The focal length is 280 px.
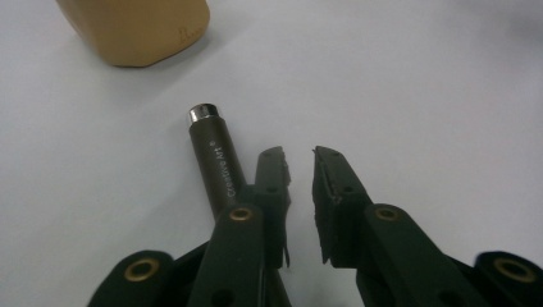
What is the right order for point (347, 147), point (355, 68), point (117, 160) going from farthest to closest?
point (355, 68) → point (347, 147) → point (117, 160)

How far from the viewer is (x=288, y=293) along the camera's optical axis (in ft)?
0.40

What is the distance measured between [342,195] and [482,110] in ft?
0.63

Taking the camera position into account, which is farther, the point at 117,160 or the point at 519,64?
the point at 519,64

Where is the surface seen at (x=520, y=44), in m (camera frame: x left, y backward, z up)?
(-0.234, -0.260, 0.103)

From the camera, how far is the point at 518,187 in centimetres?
17.0

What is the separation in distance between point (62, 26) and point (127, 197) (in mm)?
138

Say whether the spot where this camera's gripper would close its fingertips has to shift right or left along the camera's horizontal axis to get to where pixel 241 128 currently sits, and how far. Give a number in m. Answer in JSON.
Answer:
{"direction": "left", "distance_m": 0.027}

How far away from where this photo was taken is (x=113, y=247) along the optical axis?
0.393ft

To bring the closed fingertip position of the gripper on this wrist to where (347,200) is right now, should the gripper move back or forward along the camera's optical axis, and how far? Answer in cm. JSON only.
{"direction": "back", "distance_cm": 4.1}

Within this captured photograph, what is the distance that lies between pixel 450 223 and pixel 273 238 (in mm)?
124

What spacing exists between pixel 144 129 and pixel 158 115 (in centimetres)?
1.2

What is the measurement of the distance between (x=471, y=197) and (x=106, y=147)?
0.674 feet

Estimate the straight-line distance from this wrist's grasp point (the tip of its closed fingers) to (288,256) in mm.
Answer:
42

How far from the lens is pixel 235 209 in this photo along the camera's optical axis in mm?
71

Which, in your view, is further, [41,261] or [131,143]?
[131,143]

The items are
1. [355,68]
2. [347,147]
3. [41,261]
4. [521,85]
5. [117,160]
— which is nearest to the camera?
[41,261]

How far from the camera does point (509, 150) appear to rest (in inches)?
7.30

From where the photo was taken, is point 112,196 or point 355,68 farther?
point 355,68

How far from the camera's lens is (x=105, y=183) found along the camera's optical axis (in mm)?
134

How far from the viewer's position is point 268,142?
160mm

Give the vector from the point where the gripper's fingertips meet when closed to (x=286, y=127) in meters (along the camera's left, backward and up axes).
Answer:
(0.001, -0.054, 0.023)

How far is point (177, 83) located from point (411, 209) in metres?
0.16

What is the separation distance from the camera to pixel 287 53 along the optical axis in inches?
8.02

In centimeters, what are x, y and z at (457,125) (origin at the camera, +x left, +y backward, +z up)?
(-12.8, -19.1, 1.9)

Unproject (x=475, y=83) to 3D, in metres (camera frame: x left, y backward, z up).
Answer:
(-0.162, -0.219, 0.056)

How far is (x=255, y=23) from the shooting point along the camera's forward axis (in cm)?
21.7
